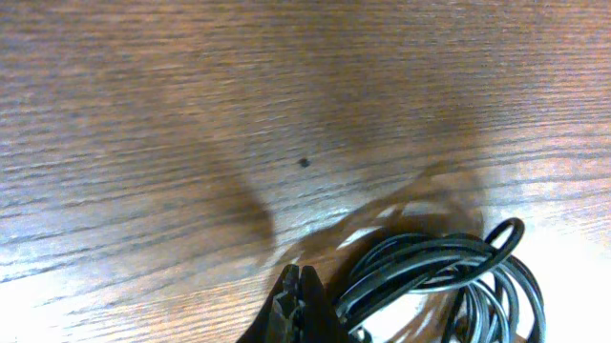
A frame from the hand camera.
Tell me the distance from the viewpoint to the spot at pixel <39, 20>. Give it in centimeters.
~6.7 cm
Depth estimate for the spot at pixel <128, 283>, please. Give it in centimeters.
~9.2 cm
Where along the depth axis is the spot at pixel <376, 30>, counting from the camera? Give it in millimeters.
~92 mm
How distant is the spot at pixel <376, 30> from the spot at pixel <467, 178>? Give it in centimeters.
~7.1 cm
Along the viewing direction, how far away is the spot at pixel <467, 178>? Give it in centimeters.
~12.4 cm
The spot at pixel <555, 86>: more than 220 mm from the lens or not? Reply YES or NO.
NO
